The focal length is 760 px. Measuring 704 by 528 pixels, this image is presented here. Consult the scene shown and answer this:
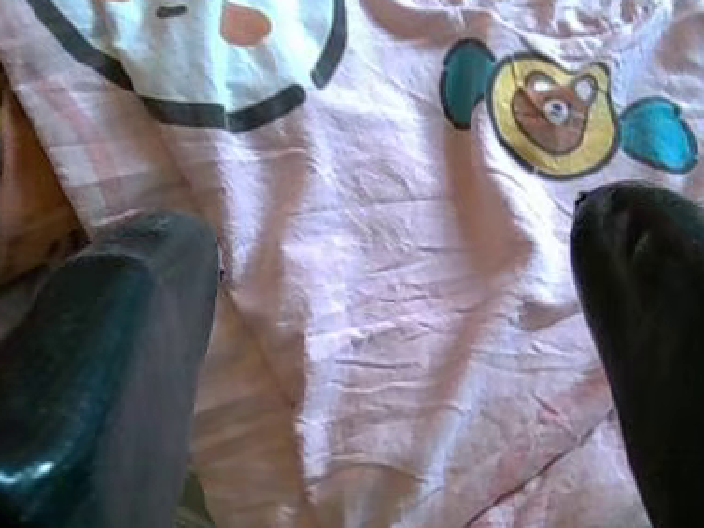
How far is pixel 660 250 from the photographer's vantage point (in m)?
0.078

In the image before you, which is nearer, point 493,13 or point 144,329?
point 144,329

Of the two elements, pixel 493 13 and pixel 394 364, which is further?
pixel 493 13

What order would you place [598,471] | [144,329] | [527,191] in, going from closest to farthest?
1. [144,329]
2. [598,471]
3. [527,191]

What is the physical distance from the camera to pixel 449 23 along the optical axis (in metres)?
0.406

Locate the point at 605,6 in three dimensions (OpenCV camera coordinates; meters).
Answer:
(0.142, -0.144, 0.413)

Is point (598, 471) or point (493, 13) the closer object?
point (598, 471)

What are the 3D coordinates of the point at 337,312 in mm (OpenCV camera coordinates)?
(-7, 22, 339)

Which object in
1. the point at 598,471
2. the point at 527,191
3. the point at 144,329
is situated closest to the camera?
the point at 144,329

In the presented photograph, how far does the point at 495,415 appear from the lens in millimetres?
315

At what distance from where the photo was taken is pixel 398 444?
0.316 m

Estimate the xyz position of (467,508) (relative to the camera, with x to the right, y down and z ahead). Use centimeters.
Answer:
(4.7, 10.1, 30.2)

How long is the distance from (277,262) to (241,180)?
41 mm

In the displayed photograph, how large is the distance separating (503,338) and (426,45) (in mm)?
169

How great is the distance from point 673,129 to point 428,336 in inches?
6.81

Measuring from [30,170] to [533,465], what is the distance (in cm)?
25.4

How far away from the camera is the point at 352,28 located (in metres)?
0.391

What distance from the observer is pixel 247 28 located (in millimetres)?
357

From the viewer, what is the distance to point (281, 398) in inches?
13.16

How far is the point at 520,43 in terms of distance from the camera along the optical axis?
40.1 centimetres

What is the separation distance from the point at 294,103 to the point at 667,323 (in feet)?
0.987

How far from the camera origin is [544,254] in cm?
34.6

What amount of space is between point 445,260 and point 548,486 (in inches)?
4.50
